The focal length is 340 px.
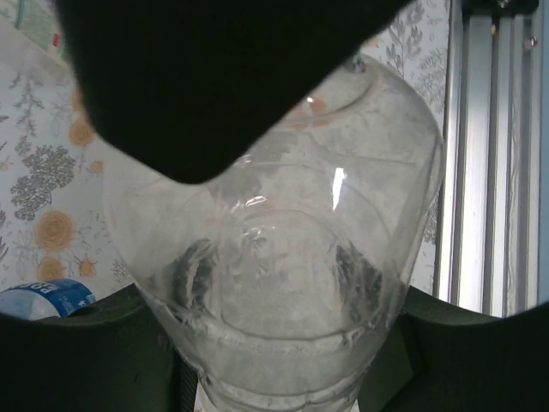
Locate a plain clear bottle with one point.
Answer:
(283, 258)

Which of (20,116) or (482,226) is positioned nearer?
(482,226)

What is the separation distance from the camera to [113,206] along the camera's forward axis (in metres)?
0.337

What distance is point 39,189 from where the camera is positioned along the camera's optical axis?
348mm

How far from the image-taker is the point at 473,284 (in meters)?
0.311

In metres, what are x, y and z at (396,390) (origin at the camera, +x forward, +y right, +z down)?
(0.070, 0.026, 0.039)

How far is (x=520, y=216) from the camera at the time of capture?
31.7 cm

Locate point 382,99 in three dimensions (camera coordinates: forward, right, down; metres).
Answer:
(0.333, 0.110, -0.106)

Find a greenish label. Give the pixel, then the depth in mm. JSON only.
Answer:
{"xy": [33, 21], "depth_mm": 300}

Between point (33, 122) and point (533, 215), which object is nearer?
point (533, 215)

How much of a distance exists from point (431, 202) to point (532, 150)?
11.2 cm

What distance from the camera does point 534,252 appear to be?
0.312 m

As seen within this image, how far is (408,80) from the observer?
0.341 metres

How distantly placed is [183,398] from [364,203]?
24.4cm

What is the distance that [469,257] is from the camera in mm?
315

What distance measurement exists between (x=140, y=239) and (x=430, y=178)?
286 mm

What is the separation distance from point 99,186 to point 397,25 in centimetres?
35.4

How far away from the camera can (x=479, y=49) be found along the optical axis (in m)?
0.342
